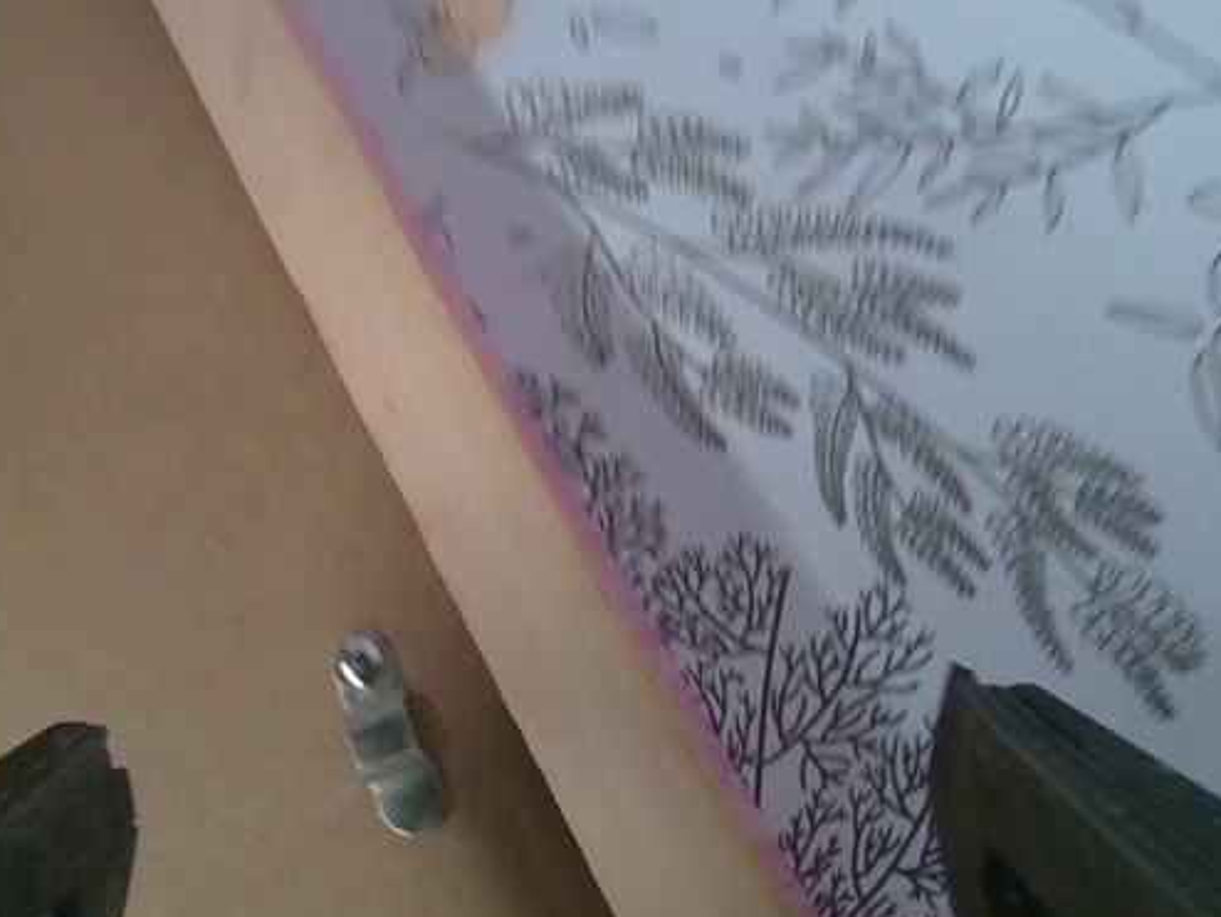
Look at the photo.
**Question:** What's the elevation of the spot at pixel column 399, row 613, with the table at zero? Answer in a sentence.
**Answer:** Relative to the table, the height of the spot at pixel column 399, row 613 is 0.0 in.

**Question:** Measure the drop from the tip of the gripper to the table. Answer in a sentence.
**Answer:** To bring its tips level with the table, the hand must descend 1.0 in.

